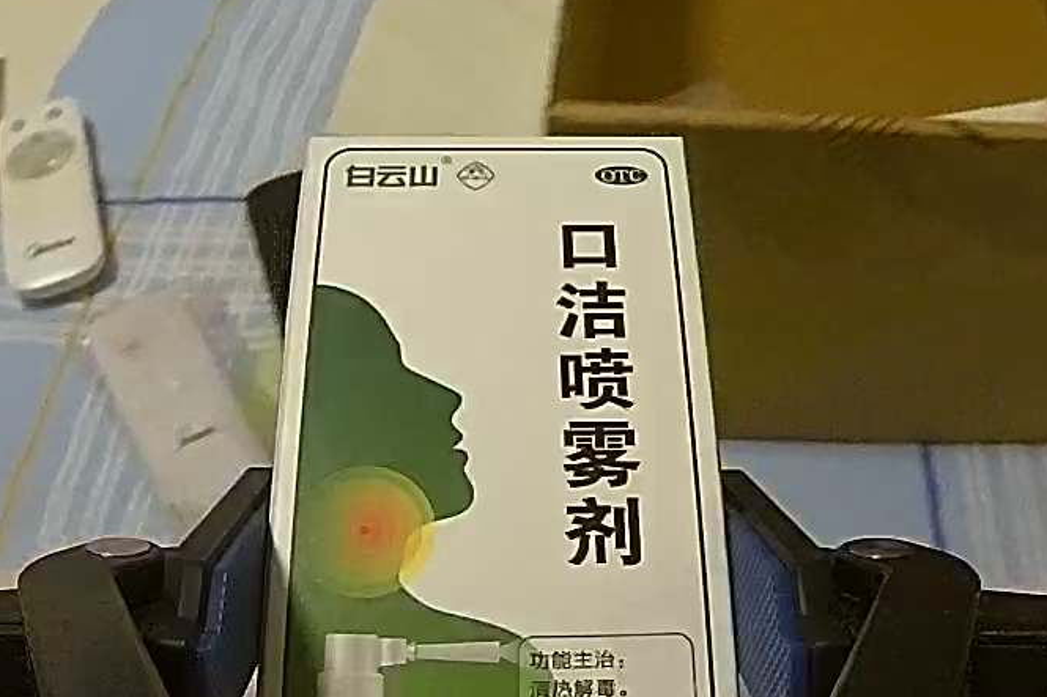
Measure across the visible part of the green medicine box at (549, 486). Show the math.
Real size ≈ 4.9 cm
Edges: (273, 480), (720, 490)
Size in pixels = √((720 - 273)² + (490 - 480)²) = 447 px
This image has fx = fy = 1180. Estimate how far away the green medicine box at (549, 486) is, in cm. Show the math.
Distance from the camera = focal length × real size / size in pixels = 1180 × 4.9 / 447 = 12.9 cm
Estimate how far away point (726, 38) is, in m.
0.512
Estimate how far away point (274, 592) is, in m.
0.119
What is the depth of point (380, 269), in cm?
14.2
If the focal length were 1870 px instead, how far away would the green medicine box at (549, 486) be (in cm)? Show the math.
Distance from the camera = focal length × real size / size in pixels = 1870 × 4.9 / 447 = 20.5 cm
